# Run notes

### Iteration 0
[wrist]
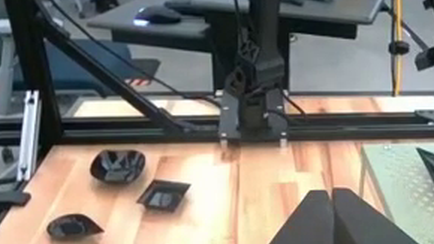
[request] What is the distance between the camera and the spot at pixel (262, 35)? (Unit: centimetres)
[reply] 78.2 centimetres
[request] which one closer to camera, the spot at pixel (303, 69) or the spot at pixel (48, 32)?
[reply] The spot at pixel (48, 32)
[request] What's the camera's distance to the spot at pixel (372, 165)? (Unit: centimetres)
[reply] 51.8 centimetres
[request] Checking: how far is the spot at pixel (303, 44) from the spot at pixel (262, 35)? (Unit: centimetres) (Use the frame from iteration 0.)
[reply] 279.4 centimetres
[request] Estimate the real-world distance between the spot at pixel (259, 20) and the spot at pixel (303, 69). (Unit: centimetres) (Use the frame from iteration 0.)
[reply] 234.8 centimetres

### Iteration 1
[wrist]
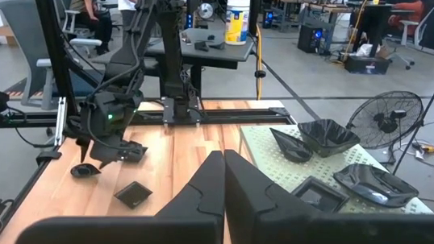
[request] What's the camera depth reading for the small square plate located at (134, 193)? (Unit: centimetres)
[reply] 57.1 centimetres
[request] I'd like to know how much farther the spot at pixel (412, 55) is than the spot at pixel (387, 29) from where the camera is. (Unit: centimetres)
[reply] 72.4 centimetres

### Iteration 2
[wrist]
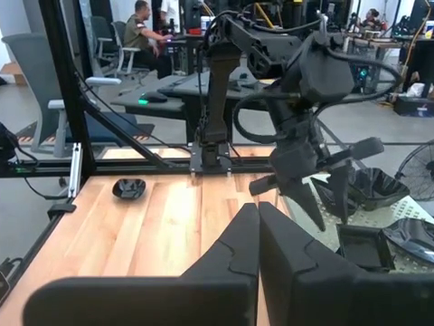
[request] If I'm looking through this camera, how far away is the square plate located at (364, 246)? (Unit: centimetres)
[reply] 38.3 centimetres
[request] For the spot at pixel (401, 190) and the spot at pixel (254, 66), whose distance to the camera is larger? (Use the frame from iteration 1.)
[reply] The spot at pixel (254, 66)

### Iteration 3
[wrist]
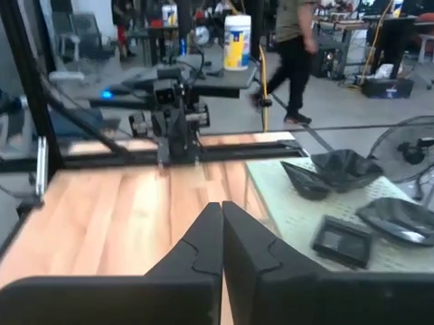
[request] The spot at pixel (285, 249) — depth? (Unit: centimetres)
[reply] 7.1 centimetres
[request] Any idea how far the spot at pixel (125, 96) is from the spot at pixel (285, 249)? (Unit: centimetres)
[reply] 123.1 centimetres
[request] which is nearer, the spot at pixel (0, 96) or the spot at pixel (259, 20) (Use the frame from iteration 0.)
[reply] The spot at pixel (259, 20)
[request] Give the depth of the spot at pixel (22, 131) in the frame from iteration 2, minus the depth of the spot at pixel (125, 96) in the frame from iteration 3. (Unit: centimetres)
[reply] 163.4 centimetres
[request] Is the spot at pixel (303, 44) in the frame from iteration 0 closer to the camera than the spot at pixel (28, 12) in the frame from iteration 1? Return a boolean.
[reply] False
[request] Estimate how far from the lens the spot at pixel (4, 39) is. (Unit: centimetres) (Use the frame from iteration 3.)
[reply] 159.9 centimetres
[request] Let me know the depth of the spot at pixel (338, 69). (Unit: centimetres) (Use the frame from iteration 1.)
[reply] 401.9 centimetres
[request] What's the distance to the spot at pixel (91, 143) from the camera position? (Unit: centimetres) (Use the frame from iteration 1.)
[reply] 62.7 centimetres
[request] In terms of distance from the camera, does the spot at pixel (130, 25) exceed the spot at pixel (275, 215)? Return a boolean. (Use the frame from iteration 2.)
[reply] True
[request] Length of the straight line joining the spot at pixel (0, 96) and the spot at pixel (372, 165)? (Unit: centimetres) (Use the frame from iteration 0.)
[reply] 141.8 centimetres
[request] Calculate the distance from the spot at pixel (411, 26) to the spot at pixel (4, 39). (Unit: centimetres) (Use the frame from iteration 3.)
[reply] 438.3 centimetres
